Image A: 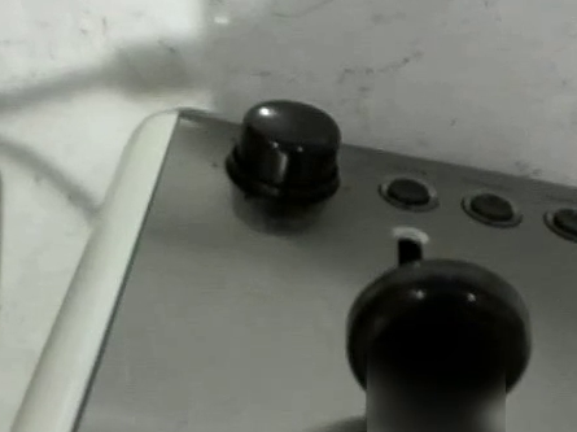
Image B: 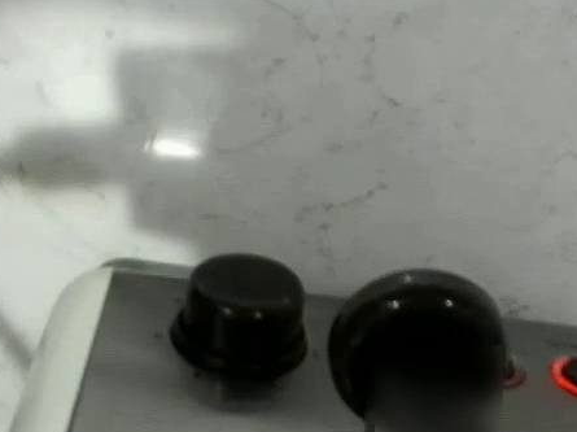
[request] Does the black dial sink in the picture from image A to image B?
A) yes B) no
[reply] A)
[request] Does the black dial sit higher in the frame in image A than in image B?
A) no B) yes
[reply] B)
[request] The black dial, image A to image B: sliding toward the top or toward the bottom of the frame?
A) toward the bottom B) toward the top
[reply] A)
